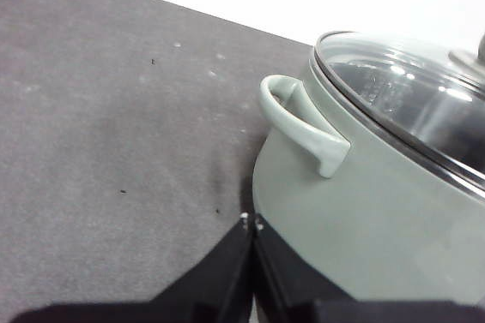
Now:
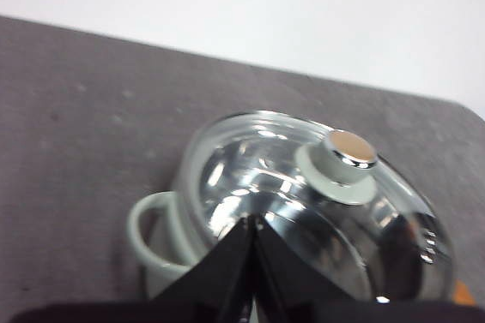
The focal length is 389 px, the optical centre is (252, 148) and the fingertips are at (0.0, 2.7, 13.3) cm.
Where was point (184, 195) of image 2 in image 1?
[319, 81]
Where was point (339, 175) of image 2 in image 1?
out of view
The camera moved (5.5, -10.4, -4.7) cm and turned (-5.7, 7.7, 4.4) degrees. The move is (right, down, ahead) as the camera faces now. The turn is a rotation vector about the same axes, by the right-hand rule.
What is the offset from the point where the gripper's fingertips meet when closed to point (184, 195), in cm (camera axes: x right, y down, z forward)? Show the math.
In image 1: (319, 81)
Lens distortion: small
Corrected for the turn = (319, 81) rotated by (5.7, -7.7, -4.4) degrees = (260, 38)
Parallax in y = 38 − 195 = -157 px
Pixels from centre = 38 − 148 = -110 px
Depth = (focal length × move down − pixels from centre × move ahead) / parallax = (389 × (-10.4) − (-110) × (-4.7)) / (-157) = (-4045.6 − 517) / (-157) = -4562.6 / (-157) = 29.1 cm
Right of the camera = (x − centre x) × depth / focal length = (184 − 252) × 29.1 / 389 = -5.1 cm
Down from the camera = (y − centre y) × depth / focal length = (195 − 148) × 29.1 / 389 = 3.5 cm
Offset = (right, down, depth) − fingertips = (-5.1, 3.5, 29.1) − (0.0, 2.7, 13.3) = (-5.1, 0.8, 15.8) cm
Between the fingers? no
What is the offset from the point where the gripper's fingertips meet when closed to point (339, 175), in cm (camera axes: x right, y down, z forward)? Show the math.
In image 1: out of view, so can't triangulate
Depth ≈ 29.1 cm
Right of the camera = (x − centre x) × depth / focal length = (339 − 252) × 29.1 / 389 = 6.5 cm
Down from the camera = (y − centre y) × depth / focal length = (175 − 148) × 29.1 / 389 = 2.0 cm
Offset = (right, down, depth) − fingertips = (6.5, 2.0, 29.1) − (0.0, 2.7, 13.3) = (6.5, -0.7, 15.8) cm
Between the fingers? no
